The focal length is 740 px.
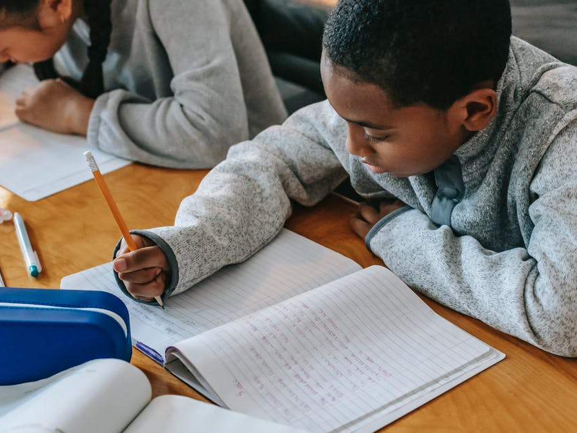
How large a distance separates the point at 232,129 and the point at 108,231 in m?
0.33

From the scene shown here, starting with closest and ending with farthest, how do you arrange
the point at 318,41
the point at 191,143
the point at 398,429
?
the point at 398,429 → the point at 191,143 → the point at 318,41

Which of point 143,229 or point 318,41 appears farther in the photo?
point 318,41

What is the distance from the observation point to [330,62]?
75 centimetres

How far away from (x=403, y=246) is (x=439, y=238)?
0.14 ft

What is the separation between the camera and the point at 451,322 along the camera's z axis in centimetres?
78

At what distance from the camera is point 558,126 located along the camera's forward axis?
751mm

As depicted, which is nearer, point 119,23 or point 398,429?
point 398,429

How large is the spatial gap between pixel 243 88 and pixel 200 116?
227 mm

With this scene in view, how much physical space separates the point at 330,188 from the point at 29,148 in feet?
1.71

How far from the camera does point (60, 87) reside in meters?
1.29

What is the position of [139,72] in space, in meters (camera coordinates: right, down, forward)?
(-0.27, -0.26, 1.33)

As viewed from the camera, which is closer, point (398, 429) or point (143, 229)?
point (398, 429)

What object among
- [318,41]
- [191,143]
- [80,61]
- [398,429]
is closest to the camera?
[398,429]

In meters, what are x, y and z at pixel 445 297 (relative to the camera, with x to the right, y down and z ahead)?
(0.17, 0.09, 0.79)

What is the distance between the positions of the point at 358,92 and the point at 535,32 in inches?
40.7

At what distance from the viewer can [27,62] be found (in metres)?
1.33

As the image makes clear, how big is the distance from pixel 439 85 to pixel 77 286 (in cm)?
46

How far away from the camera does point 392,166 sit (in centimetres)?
81

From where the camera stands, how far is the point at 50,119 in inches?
49.6

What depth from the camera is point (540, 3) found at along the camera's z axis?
1.76 meters

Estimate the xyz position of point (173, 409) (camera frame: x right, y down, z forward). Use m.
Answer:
(-0.10, 0.17, 0.64)

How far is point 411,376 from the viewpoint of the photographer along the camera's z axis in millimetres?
689
